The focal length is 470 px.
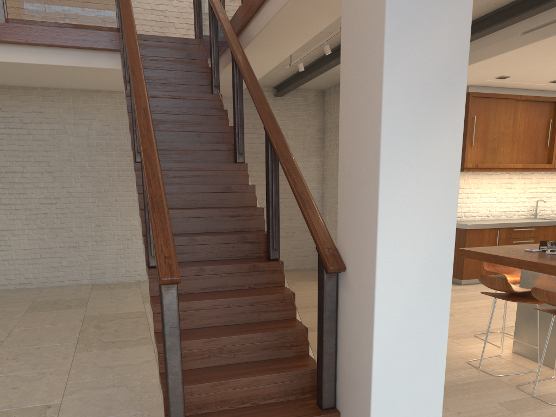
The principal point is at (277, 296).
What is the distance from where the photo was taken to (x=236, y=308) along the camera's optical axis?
326 cm

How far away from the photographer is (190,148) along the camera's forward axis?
4.38 m

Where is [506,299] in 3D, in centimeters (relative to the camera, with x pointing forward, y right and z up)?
(363, 175, -2)

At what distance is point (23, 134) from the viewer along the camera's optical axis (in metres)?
6.72

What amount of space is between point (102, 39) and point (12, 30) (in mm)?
922

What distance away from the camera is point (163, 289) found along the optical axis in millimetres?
2386

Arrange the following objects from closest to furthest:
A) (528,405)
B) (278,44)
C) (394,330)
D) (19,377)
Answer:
(394,330) → (528,405) → (19,377) → (278,44)

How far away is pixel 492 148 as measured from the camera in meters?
6.90

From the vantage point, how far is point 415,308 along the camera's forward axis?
7.88 ft

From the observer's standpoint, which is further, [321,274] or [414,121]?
[321,274]

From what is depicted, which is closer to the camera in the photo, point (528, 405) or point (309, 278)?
point (309, 278)

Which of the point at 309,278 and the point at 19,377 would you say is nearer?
the point at 309,278

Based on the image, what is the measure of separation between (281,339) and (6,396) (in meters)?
2.08

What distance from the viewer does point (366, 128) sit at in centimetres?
227

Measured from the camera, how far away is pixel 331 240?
106 inches

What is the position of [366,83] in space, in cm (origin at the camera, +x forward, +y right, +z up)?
(223, 42, 100)

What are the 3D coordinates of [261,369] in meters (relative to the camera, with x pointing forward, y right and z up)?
(2.98, -0.10, -0.46)

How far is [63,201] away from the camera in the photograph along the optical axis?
7063 mm

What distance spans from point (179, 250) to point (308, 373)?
4.50 ft

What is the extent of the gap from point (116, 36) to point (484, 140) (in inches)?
201

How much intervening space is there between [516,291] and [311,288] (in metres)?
1.72

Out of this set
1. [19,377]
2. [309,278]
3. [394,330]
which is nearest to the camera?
[394,330]

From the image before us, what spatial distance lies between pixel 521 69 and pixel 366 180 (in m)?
4.74
